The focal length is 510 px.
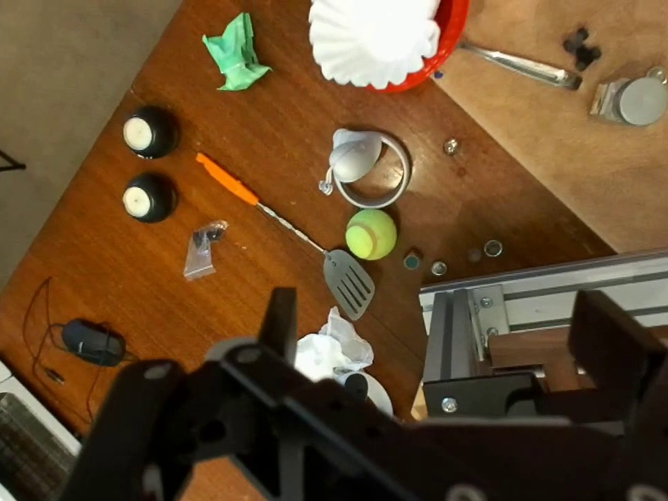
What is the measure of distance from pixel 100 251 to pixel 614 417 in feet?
2.29

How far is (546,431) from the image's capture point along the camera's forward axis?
94 millimetres

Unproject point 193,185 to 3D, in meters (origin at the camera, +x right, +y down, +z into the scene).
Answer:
(-0.195, -0.090, 0.706)

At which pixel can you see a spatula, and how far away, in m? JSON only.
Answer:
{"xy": [349, 283], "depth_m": 0.669}

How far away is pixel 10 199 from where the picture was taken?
66.92 inches

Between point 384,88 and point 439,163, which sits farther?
point 439,163

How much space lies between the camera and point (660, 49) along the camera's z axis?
0.54m

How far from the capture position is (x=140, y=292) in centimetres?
77.3

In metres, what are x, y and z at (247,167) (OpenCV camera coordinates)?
(-0.115, -0.111, 0.681)

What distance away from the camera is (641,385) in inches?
4.86

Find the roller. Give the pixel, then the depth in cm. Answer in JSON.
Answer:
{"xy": [515, 347], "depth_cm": 49.1}

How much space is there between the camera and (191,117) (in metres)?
0.68

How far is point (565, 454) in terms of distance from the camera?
88mm

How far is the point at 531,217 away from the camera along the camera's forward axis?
61.5cm

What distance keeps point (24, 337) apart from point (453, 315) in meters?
0.72

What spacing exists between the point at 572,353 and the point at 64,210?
780 mm

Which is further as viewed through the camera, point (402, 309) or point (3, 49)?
point (3, 49)

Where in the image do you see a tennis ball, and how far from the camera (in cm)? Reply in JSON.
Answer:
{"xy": [371, 234], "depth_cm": 60.5}

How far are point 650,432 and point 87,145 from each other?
1742mm

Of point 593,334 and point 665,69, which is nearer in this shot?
point 593,334
